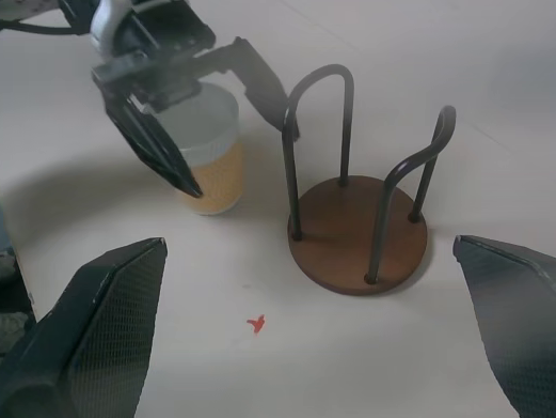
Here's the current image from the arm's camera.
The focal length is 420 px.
**Which of the spot at pixel (128, 51) and the cup at (210, 158) is at the front, depth-wise?**
the spot at pixel (128, 51)

**Compute the depth of the spot at pixel (354, 214) in camera coordinates. I need it in cm. A rough figure will do.**
31 cm

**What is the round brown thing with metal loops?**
A holder or small rack

**How far does the camera sit from the spot at pixel (221, 241) (cm)? A rough figure will do.**
31 cm

**What is the distance between the spot at pixel (547, 258) and the spot at pixel (128, 51), measured point to point (cm)? A rough figure will do.**
22 cm

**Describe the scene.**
A white table holds a round brown base with two dark, upright metal loops, and a white and tan cup. Another robot gripper reaches in over the cup from the upper left, while this camera's own dark gripper fingers show at the lower left and right. There is a small red mark on the table.

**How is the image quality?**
The image is somewhat soft and hazy, with muted lighting.

